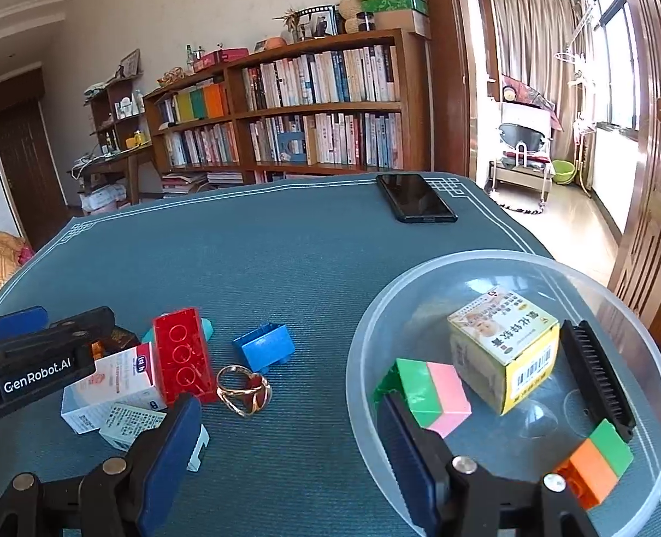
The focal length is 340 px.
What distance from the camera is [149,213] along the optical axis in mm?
510

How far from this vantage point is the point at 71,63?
7.467 feet

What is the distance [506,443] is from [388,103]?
1104mm

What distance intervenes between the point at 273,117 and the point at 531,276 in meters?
1.354

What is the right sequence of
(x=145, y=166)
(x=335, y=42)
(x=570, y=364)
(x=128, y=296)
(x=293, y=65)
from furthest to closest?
1. (x=145, y=166)
2. (x=293, y=65)
3. (x=335, y=42)
4. (x=128, y=296)
5. (x=570, y=364)

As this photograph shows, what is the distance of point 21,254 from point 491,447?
2040 mm

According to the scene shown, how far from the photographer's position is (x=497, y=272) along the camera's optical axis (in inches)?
9.38

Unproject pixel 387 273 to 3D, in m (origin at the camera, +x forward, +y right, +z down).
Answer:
(0.297, 0.050, 0.004)

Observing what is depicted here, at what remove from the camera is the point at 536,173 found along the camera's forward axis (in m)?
2.525

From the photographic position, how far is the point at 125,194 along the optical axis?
250.1 centimetres

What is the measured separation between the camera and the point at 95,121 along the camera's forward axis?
83.80 inches

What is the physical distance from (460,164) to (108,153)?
7.334ft

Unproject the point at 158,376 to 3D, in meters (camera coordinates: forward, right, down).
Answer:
(0.192, -0.112, 0.069)

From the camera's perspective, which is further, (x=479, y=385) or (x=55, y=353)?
(x=479, y=385)

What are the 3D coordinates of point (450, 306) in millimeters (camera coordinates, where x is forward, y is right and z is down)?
(236, 89, 25)

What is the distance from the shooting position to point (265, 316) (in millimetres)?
258

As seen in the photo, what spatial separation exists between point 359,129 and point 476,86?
538 mm

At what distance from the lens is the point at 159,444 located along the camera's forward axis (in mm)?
72

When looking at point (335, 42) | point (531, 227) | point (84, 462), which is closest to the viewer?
point (84, 462)

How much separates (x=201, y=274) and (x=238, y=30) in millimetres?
1599

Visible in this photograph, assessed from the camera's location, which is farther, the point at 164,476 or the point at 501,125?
the point at 501,125

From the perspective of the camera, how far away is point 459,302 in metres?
0.237

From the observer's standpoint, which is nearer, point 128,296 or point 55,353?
point 55,353
